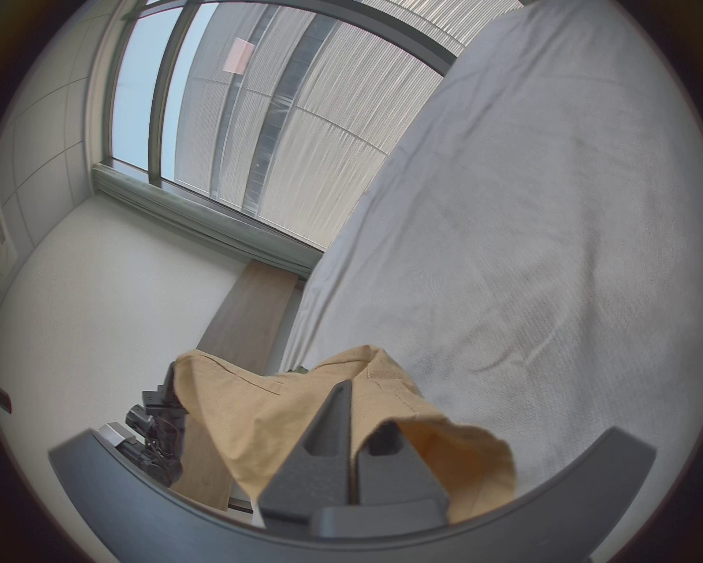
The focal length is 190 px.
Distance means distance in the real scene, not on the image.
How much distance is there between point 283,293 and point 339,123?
3.677 feet

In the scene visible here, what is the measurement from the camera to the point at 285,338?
1171 millimetres

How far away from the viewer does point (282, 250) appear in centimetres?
128.3

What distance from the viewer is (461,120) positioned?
0.887 feet

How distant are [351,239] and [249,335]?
0.821 metres

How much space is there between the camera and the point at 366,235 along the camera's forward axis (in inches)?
21.38

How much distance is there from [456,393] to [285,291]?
4.310ft

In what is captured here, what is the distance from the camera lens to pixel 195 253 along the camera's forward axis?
121.3 centimetres

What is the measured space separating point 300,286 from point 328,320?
1.042m

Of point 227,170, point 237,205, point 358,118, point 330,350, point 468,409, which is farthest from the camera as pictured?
point 237,205

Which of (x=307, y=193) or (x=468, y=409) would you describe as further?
(x=307, y=193)

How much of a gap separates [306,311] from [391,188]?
0.707 m

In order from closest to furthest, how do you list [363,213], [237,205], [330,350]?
1. [330,350]
2. [363,213]
3. [237,205]

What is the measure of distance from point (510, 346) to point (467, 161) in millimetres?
256

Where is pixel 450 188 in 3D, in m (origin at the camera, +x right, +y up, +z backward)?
(0.145, 0.135, -0.241)

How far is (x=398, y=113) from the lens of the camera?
0.775 m

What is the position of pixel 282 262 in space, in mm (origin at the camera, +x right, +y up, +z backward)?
(-507, 142, -1358)

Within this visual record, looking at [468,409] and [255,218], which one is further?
[255,218]

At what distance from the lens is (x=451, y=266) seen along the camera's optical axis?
191 millimetres

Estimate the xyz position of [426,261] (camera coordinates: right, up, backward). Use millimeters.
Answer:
(98, 26, -238)

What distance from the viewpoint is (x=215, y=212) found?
1.109m

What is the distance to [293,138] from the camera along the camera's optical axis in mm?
905

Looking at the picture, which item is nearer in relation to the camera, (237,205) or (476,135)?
(476,135)
